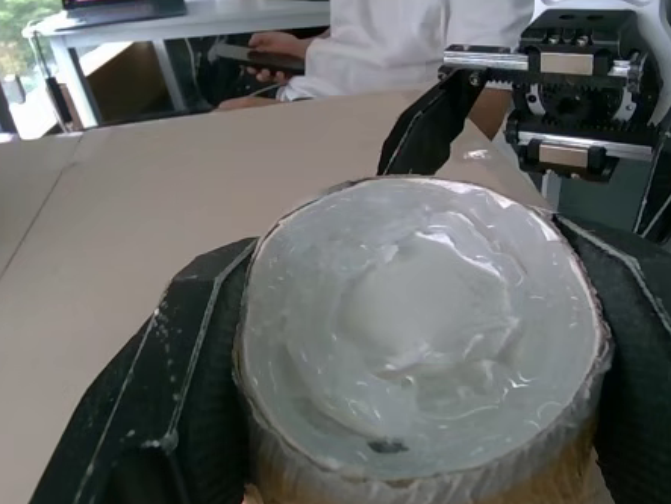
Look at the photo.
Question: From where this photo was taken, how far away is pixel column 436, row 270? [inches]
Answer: 3.4 inches

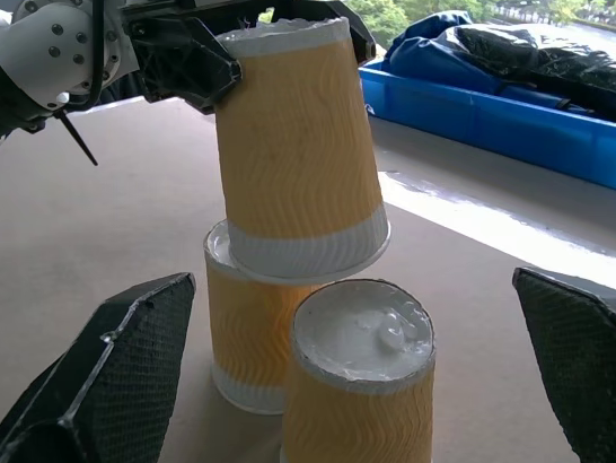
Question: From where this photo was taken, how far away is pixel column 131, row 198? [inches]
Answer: 15.9 inches

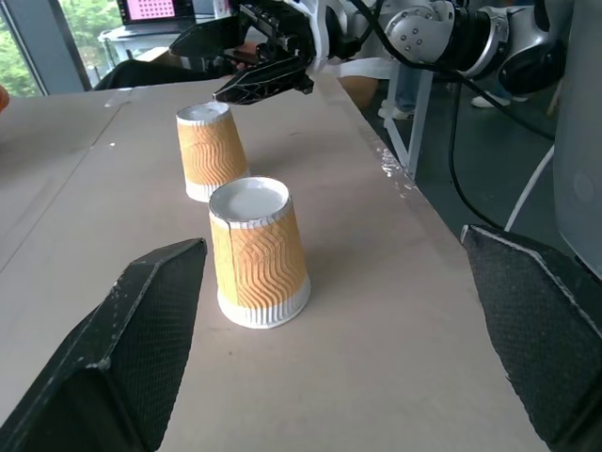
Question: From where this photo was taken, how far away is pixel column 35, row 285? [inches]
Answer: 11.9 inches

